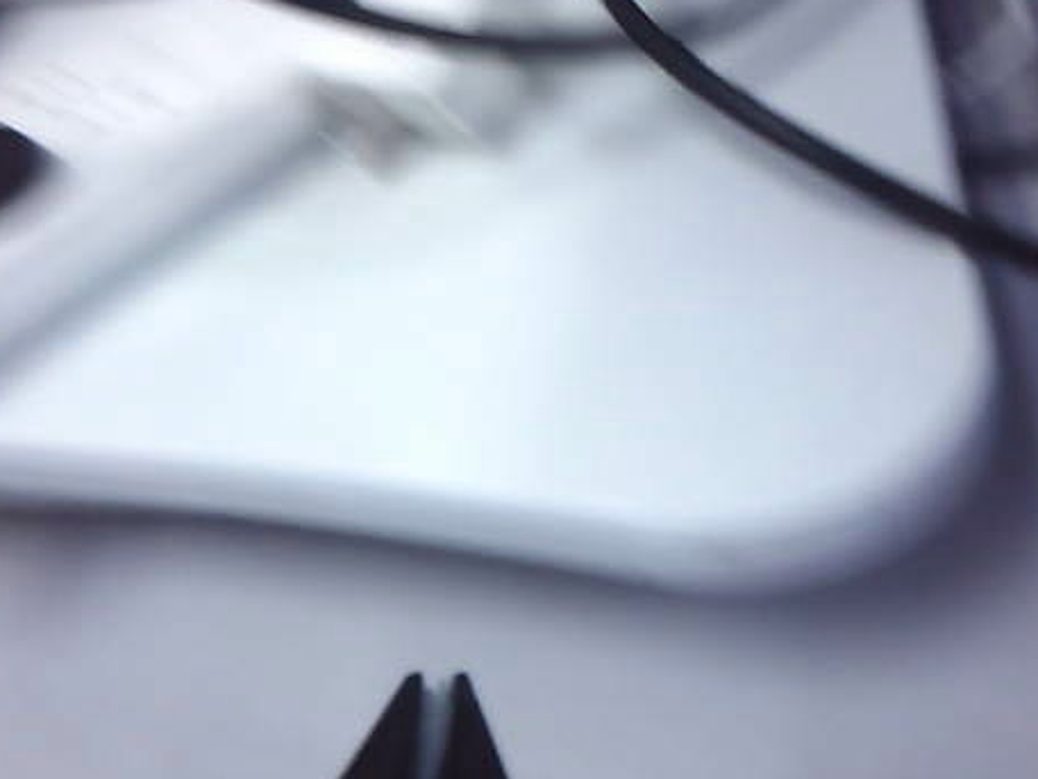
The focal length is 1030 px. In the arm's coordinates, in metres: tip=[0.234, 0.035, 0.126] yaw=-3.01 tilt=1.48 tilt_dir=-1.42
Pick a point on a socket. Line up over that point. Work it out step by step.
Socket: at (44, 237)
Going straight down, the gripper lands: below the image
Error right in the image ≈ -0.109 m
Error up in the image ≈ 0.135 m
Image right, in the arm's axes = (cos(yaw), sin(yaw)) = (cos(-3.01), sin(-3.01)) = (-0.991, -0.131)
Image up, in the arm's axes = (-sin(yaw), cos(yaw)) = (0.131, -0.991)
Move = error right · image right + error up · image up = -0.109 · (-0.991, -0.131) + 0.135 · (0.131, -0.991) = (0.126, -0.120) m
Target = tip + move = (0.234, 0.035) + (0.126, -0.120) = (0.360, -0.085) m
Length of the move = √(0.126² + (-0.120)²) = 0.174 m
Lined up to begin with (within 0.02 m)? 0.174 ≥ 0.02, so no
